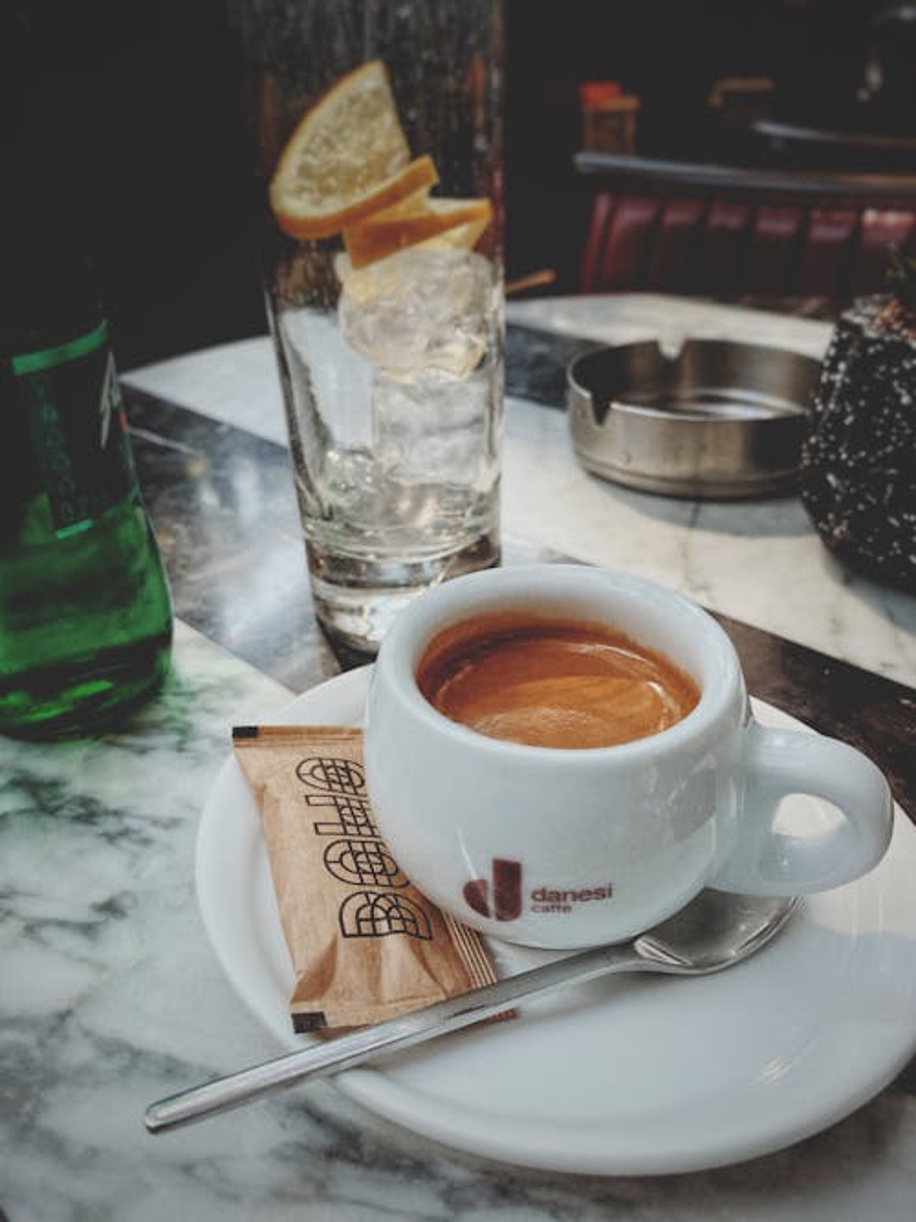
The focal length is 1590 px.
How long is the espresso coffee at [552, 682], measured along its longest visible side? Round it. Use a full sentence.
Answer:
The object referred to as the espresso coffee at [552, 682] is roughly 2 in long.
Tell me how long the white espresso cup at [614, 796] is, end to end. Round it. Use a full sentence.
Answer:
Lengthwise, the white espresso cup at [614, 796] comes in at around 3 in.
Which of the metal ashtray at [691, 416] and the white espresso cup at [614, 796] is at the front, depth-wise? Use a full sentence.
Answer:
Between the metal ashtray at [691, 416] and the white espresso cup at [614, 796], the one more in the foreground is the white espresso cup.
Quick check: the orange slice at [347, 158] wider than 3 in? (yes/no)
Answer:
No
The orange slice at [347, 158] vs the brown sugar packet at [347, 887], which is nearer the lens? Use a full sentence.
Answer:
Of the orange slice at [347, 158] and the brown sugar packet at [347, 887], the shallower in depth is the brown sugar packet.
